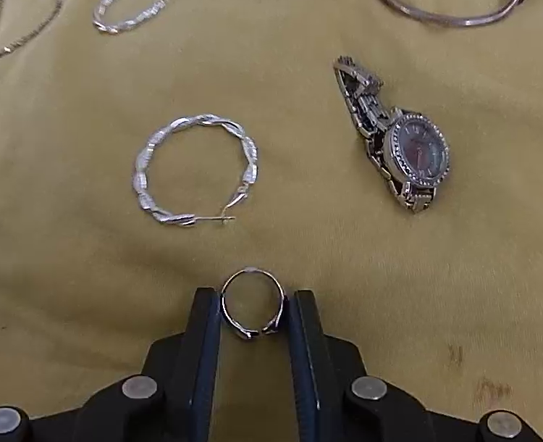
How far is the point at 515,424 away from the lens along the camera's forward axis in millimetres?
68

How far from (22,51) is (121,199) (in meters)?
0.110

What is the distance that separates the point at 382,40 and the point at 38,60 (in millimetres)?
149

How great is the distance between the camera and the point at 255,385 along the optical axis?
0.113m

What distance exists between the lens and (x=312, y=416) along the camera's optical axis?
77 mm

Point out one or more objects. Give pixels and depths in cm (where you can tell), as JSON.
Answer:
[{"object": "watch", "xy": [410, 152], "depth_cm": 13.0}, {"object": "silver ring", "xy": [255, 304]}]

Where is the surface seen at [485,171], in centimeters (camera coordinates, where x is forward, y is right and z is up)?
(12.2, 6.4, 1.4)

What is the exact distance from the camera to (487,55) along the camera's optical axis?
0.447 ft

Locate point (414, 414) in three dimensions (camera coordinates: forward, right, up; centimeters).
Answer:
(7.3, 2.6, -3.5)

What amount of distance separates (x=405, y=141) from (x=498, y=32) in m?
0.062

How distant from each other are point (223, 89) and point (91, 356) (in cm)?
9.8

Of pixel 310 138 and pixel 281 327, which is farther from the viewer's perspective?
pixel 310 138

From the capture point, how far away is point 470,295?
11.0 cm

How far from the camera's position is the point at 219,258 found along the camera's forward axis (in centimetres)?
12.7

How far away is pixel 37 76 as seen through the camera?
170mm

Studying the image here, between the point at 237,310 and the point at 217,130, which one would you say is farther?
the point at 217,130

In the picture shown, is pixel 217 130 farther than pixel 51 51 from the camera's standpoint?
No

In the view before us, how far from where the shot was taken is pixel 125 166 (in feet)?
0.471
